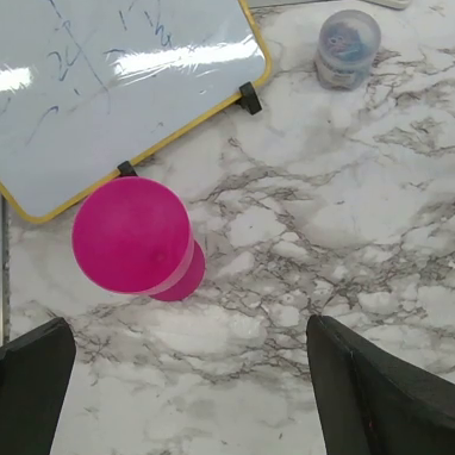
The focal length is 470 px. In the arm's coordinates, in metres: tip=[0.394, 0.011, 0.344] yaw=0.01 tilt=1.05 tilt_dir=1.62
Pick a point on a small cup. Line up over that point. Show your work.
Small cup: pixel (351, 35)
Going straight down, the gripper lands at: (222, 344)
Error right in the picture ≈ 0.130 m
Error up in the picture ≈ 0.293 m
Picture right, in the arm's axes = (cos(yaw), sin(yaw)) = (cos(0.01), sin(0.01)) = (1.000, 0.010)
Picture up, in the arm's axes = (-sin(yaw), cos(yaw)) = (-0.010, 1.000)
Move = error right × picture right + error up × picture up = 0.130 × (1.000, 0.010) + 0.293 × (-0.010, 1.000) = (0.127, 0.294) m
Goal = tip + move = (0.394, 0.011) + (0.127, 0.294) = (0.521, 0.305) m
Length of the move = √(0.127² + 0.294²) = 0.320 m
Lined up before the move (within 0.02 m)? 0.320 ≥ 0.02, so no
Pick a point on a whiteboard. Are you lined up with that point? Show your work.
Whiteboard: pixel (62, 78)
Going straight down, the gripper lands at: (222, 344)
Error right in the picture ≈ -0.145 m
Error up in the picture ≈ 0.244 m
Picture right, in the arm's axes = (cos(yaw), sin(yaw)) = (cos(0.01), sin(0.01)) = (1.000, 0.010)
Picture up, in the arm's axes = (-sin(yaw), cos(yaw)) = (-0.010, 1.000)
Move = error right × picture right + error up × picture up = -0.145 × (1.000, 0.010) + 0.244 × (-0.010, 1.000) = (-0.147, 0.243) m
Goal = tip + move = (0.394, 0.011) + (-0.147, 0.243) = (0.247, 0.254) m
Length of the move = √((-0.147)² + 0.243²) = 0.284 m
Lined up (within 0.02 m)? 0.284 ≥ 0.02, so no
